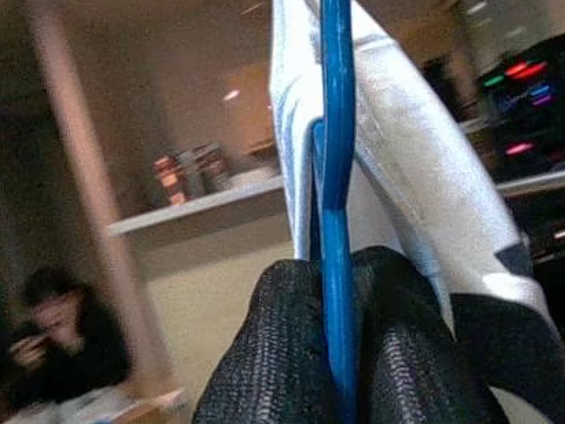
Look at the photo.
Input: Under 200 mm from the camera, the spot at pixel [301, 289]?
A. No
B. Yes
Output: B
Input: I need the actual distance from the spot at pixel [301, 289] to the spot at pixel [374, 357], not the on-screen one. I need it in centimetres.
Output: 1.3 cm
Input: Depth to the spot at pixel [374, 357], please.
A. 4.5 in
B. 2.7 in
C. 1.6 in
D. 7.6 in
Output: B
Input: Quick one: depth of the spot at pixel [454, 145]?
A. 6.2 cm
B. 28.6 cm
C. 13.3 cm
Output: C
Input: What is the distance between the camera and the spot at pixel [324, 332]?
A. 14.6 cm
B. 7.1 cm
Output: B
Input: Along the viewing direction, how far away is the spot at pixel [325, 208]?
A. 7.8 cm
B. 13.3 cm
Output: A
